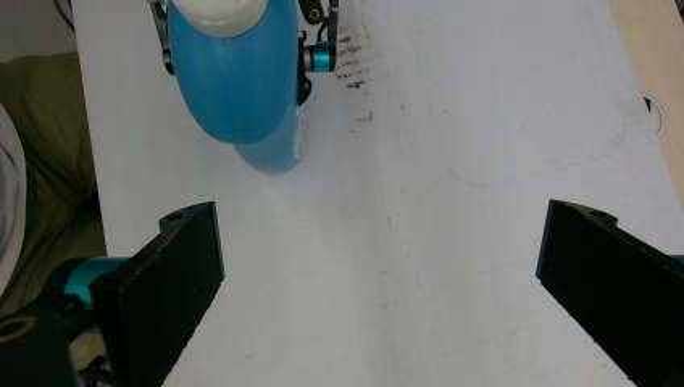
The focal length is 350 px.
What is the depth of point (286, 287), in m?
0.291
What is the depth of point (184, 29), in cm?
13.9
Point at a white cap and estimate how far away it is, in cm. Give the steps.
Location: (225, 18)
Opposite edges: (186, 18), (260, 18)
Apparent span = 260 - 186 = 74 px
True span ≈ 2.6 cm
Depth = focal length · true span / apparent span = 350 · 2.6 / 74 = 12.3 cm
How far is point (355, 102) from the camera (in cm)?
31.6
